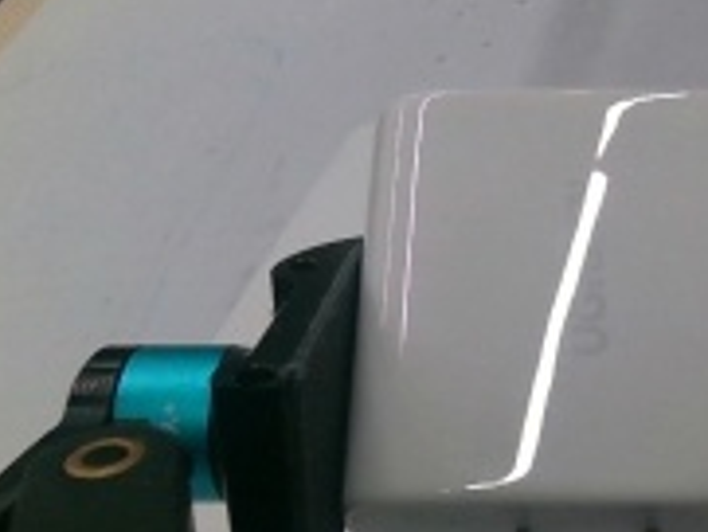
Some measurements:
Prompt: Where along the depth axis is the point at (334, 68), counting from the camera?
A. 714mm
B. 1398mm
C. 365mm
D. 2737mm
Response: C. 365mm

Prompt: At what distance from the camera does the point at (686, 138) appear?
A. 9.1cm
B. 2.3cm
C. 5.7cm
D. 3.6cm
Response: A. 9.1cm

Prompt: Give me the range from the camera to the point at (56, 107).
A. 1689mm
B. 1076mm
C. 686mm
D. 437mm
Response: D. 437mm

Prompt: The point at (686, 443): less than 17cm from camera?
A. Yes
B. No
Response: A. Yes

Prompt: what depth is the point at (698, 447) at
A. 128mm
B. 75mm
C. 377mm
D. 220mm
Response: B. 75mm

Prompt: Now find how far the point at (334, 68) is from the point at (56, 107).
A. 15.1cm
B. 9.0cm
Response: A. 15.1cm

